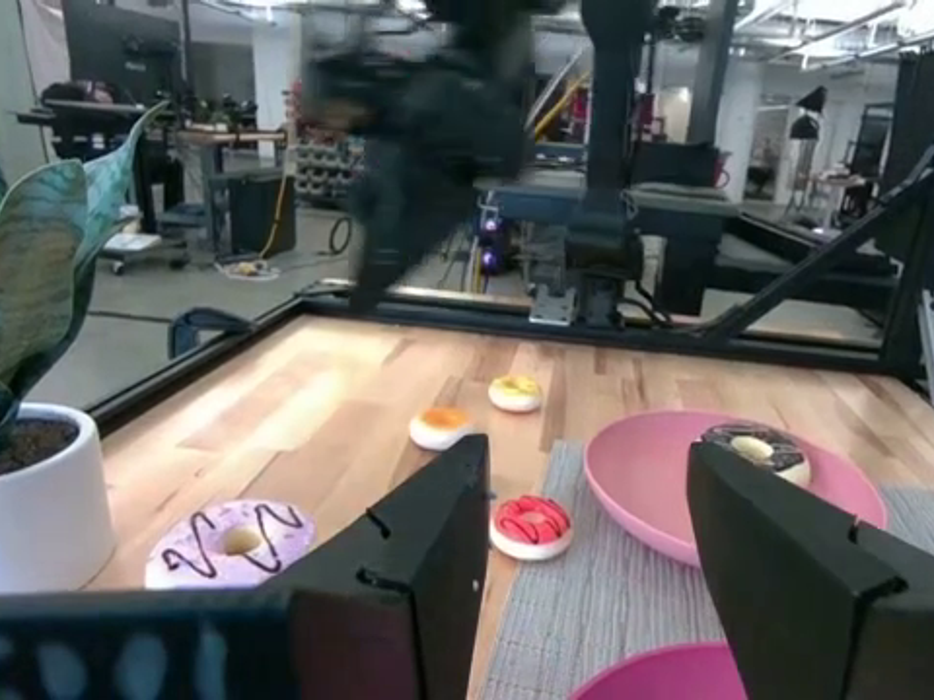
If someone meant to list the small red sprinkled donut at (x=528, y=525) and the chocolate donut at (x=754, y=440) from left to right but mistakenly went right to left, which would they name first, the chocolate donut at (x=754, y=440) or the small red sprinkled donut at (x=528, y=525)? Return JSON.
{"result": "the chocolate donut"}
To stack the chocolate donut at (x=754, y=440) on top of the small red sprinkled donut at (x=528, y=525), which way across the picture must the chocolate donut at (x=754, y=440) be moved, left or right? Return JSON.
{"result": "left"}
